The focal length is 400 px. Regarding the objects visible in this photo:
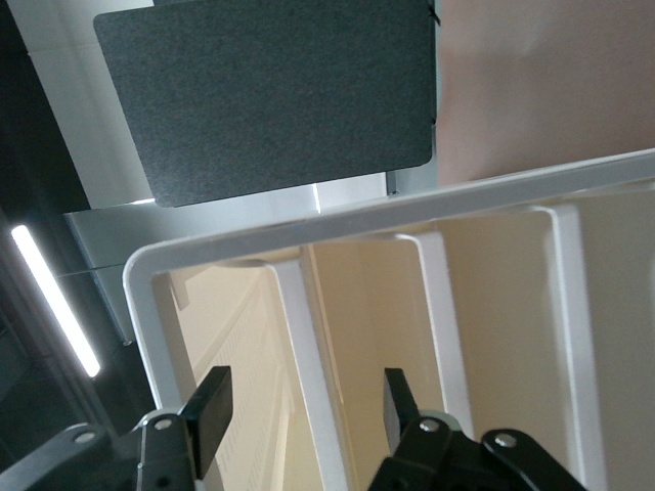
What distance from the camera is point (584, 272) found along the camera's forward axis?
19.0 cm

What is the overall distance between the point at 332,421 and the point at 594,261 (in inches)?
6.45

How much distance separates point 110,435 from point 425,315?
0.14 m

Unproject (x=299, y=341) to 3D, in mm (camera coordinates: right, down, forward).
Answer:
(-15, 43, 185)

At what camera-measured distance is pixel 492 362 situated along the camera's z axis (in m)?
0.23

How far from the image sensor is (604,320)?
230mm

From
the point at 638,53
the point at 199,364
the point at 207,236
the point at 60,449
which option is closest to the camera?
the point at 60,449

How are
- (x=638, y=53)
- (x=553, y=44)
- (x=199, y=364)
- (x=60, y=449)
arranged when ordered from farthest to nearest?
(x=553, y=44)
(x=638, y=53)
(x=199, y=364)
(x=60, y=449)

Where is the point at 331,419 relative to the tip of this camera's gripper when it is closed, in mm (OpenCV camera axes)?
(10, 19, 25)

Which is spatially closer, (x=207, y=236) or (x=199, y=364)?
(x=207, y=236)

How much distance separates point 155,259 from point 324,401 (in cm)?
10.1

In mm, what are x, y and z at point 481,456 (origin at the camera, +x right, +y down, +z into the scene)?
(40, 55, 105)

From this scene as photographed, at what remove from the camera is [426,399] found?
25.1 cm

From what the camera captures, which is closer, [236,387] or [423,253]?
[423,253]

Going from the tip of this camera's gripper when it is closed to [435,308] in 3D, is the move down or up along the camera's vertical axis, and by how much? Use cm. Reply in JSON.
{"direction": "up", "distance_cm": 3.5}

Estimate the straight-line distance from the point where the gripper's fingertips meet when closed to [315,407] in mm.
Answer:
28

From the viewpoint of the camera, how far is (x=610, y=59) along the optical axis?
259mm

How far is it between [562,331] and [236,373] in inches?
8.54

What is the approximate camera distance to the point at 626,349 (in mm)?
240

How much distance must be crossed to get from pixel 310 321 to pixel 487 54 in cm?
38.0

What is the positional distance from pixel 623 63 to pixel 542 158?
0.352ft

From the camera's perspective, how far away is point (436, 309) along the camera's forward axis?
18.5cm

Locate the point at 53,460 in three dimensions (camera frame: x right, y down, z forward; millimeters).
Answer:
(-67, 51, 96)

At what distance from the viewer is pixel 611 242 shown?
8.64 inches

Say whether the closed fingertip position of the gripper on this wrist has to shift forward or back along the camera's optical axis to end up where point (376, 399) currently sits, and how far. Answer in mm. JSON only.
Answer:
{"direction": "forward", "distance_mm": 111}

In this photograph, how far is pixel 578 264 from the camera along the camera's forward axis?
19.0cm

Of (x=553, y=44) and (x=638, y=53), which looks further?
(x=553, y=44)
